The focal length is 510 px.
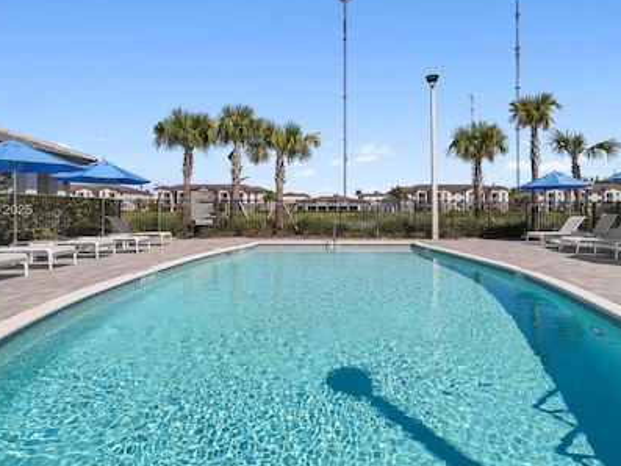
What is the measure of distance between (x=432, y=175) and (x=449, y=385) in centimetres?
1537

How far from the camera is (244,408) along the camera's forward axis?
3996 mm

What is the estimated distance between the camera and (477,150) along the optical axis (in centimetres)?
2381

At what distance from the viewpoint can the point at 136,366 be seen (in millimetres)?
5053

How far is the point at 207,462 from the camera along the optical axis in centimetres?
320

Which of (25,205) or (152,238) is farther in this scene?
(152,238)

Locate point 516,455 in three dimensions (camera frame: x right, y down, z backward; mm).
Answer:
(1304, 1401, -3212)

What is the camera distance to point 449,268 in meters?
12.6

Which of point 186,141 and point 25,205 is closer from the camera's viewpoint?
point 25,205

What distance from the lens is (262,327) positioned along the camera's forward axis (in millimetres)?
6594

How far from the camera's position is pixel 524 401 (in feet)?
13.4

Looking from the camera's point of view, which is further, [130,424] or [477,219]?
[477,219]

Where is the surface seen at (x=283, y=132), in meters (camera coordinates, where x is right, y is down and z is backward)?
(-1.14, -4.44, -22.18)

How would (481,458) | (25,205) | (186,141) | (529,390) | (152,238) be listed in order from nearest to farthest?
(481,458), (529,390), (25,205), (152,238), (186,141)

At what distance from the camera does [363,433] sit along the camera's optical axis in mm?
3535

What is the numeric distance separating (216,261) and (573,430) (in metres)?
11.9

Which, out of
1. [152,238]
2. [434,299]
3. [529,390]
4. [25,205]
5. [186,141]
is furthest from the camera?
[186,141]

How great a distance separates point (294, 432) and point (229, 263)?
10.9 m

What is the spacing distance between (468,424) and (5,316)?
502 cm

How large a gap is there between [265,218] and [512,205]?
11.1 metres

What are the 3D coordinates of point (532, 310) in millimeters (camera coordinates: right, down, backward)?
(3257, 1129, -7361)

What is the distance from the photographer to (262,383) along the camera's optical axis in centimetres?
453

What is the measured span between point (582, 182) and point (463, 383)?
15839 millimetres
